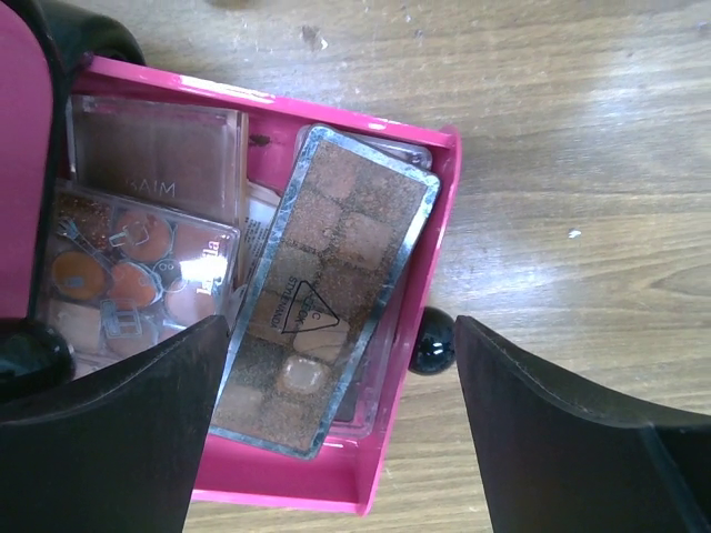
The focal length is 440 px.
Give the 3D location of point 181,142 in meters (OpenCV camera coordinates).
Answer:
(-0.064, -0.047, 0.156)

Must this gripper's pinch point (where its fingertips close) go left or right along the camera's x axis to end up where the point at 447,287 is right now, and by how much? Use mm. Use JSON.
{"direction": "right", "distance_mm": 50}

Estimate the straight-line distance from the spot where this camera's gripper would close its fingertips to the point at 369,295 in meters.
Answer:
0.023

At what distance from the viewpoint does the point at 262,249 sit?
0.522 feet

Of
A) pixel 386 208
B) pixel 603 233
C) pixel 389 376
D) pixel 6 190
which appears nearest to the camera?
pixel 6 190

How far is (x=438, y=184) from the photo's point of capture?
0.510 feet

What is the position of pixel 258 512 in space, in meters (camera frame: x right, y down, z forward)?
(-0.057, 0.137, 0.246)

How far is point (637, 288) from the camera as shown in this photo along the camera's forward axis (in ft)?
0.712

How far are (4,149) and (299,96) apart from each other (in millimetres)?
111

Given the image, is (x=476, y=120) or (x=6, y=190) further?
(x=476, y=120)

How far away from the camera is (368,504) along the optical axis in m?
0.189

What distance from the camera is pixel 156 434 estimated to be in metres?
0.098

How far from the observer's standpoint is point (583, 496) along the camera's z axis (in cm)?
6.6

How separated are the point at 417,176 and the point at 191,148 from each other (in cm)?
8.2

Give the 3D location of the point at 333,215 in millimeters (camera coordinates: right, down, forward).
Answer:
(-9, -20, 157)

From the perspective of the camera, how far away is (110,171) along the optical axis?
0.161 m

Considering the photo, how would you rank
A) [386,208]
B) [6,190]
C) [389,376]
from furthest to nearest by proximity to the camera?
[389,376] → [386,208] → [6,190]

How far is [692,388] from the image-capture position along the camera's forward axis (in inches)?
9.24

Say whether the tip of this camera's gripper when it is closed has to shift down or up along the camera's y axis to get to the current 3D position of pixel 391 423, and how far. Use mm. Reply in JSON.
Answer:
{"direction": "down", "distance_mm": 43}

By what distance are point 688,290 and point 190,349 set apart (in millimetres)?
236

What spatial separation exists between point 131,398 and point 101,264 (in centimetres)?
9.4

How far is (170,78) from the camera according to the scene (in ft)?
0.463

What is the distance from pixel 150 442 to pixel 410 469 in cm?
18.0

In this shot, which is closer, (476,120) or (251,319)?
(251,319)

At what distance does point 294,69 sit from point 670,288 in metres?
0.210

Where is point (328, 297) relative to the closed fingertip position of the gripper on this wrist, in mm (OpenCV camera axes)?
(-5, -9, 17)

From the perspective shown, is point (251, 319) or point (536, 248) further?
point (536, 248)
